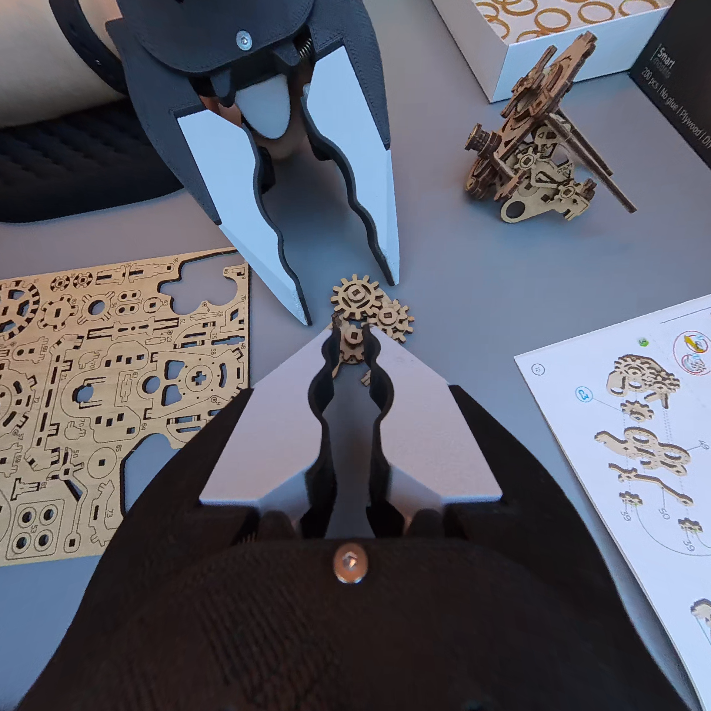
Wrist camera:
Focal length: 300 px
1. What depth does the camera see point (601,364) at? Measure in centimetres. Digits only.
15
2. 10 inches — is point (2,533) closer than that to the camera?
Yep.
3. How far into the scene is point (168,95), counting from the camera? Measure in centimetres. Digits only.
12
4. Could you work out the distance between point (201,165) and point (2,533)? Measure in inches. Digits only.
8
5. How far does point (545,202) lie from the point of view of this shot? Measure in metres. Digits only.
0.17
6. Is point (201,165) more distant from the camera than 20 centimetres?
Nope.
